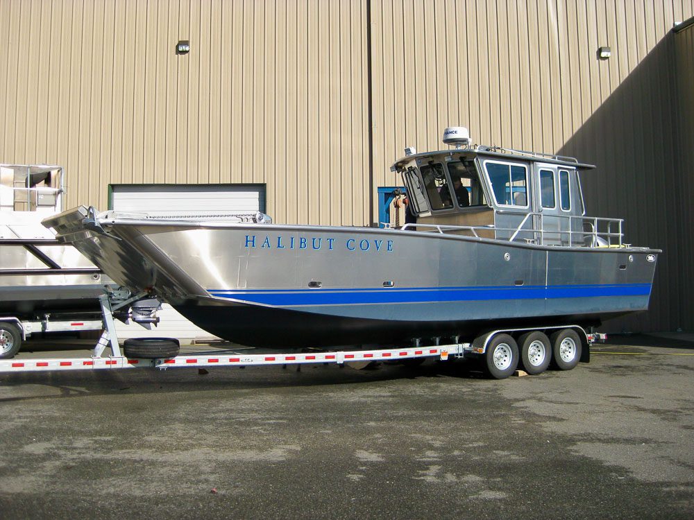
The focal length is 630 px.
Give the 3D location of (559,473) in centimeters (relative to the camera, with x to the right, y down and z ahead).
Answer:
(159, 160, 473)

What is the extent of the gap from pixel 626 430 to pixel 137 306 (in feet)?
18.3

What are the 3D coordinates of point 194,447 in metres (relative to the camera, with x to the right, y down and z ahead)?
(-1.31, 1.62, 5.47)

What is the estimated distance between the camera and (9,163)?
14.0 meters

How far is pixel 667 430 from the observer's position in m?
6.07

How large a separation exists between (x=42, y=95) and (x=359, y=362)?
34.6ft

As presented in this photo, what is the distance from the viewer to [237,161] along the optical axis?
14.5 m

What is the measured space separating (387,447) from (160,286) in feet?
11.3

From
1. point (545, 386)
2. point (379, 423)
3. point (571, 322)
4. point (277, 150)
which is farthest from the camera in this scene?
point (277, 150)

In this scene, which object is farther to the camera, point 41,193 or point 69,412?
point 41,193

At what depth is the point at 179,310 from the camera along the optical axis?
7.65 m

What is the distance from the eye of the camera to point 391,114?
48.2 feet

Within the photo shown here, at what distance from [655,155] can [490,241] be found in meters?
9.21

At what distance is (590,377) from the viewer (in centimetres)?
926

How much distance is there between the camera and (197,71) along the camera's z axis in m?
14.6

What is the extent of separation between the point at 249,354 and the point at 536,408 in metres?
3.34

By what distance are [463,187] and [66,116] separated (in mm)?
9758

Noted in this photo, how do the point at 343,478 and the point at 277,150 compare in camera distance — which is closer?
the point at 343,478

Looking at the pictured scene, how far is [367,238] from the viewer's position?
25.1ft

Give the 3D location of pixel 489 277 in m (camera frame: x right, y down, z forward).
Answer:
(1.96, 0.24, 8.70)

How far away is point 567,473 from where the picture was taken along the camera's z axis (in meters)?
4.75

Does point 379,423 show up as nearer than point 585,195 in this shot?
Yes

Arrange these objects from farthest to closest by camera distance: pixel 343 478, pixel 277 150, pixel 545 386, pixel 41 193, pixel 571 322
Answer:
pixel 277 150
pixel 41 193
pixel 571 322
pixel 545 386
pixel 343 478
